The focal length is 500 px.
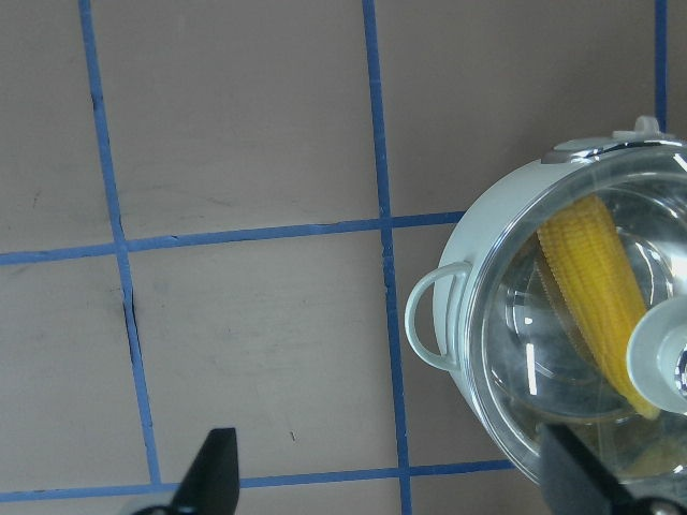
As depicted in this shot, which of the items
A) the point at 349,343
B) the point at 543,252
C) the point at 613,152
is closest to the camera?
the point at 613,152

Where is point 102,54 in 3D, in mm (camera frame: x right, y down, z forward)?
(-211, -174, 424)

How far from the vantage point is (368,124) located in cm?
42.9

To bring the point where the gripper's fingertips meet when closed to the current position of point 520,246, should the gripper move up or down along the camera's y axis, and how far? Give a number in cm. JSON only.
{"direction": "up", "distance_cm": 6.5}

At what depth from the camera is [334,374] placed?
1.514 feet

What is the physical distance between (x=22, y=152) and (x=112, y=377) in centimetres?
21.8

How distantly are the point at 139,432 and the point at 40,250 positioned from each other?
0.19 metres

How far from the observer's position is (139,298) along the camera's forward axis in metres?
0.46

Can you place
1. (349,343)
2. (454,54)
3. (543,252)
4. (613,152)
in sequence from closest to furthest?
1. (613,152)
2. (543,252)
3. (454,54)
4. (349,343)

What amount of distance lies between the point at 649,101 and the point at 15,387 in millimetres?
631

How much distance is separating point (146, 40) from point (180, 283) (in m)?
0.21

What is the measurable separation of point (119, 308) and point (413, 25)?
0.36 meters

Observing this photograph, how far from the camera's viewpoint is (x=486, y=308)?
0.32 m

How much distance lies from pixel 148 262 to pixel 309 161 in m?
0.17

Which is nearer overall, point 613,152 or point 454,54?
point 613,152

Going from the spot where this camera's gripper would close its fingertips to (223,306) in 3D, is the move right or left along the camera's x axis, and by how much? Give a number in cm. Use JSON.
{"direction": "left", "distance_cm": 12.6}

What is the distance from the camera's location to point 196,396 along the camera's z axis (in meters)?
0.47

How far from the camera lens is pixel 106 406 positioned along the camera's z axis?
47.1cm

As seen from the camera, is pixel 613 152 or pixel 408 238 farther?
pixel 408 238

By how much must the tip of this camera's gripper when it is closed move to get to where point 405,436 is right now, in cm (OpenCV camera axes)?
(4.2, 11.1, 30.8)

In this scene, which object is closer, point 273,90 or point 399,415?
point 273,90

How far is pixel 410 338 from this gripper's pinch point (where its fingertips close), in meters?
0.17

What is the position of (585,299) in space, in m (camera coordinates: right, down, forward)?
(0.172, 0.031, 0.360)

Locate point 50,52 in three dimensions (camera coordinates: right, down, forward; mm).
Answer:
(-256, -176, 425)

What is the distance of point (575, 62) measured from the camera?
418mm

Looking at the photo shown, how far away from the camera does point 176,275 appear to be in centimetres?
45.1

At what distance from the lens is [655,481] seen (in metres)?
0.34
